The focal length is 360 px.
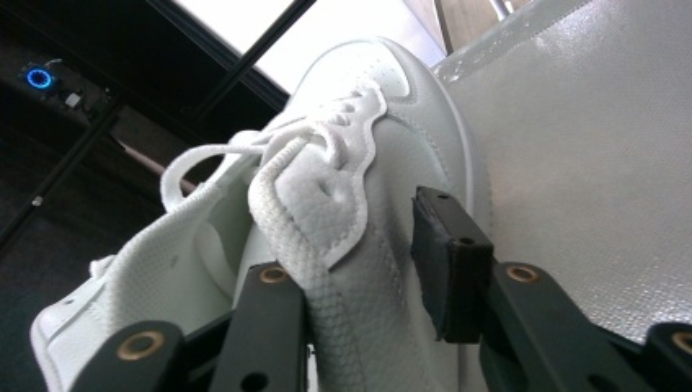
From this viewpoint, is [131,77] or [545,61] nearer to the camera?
[545,61]

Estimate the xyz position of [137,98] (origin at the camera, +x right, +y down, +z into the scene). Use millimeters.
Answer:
(-757, -360, 1290)

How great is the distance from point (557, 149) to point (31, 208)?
1294mm

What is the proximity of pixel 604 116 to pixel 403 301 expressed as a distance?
5.14 inches

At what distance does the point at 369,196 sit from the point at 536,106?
0.128 m

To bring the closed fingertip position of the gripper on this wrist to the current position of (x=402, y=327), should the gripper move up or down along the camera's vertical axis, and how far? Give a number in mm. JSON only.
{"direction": "down", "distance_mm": 23}

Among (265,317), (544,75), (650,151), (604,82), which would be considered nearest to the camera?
(265,317)

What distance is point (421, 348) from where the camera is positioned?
0.087 m

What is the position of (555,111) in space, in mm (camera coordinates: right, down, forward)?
(101, -41, 169)

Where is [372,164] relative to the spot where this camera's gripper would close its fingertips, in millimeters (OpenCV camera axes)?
(0, -19, 1)

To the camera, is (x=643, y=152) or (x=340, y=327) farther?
(x=643, y=152)

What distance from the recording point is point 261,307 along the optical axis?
6.8cm

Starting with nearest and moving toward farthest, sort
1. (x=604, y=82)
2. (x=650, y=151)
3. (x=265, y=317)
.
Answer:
(x=265, y=317)
(x=650, y=151)
(x=604, y=82)

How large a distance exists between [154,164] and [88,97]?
0.302 metres

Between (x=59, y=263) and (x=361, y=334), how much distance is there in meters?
1.286

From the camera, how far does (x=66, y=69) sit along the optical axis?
1178mm

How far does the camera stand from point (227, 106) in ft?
4.816

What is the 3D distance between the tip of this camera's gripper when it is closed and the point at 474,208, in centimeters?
5.4

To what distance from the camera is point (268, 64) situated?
1520 mm

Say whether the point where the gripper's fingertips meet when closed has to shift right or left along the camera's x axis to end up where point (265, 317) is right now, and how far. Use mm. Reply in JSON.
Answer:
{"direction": "left", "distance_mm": 24}

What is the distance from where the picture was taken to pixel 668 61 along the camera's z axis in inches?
5.67

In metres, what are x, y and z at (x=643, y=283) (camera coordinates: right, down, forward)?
(0.097, 0.028, 0.113)

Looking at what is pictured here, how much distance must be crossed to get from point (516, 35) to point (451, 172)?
125mm

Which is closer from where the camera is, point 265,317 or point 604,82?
point 265,317

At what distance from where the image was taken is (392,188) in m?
0.115

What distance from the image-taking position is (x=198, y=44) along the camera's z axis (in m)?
1.247

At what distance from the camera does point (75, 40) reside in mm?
1168
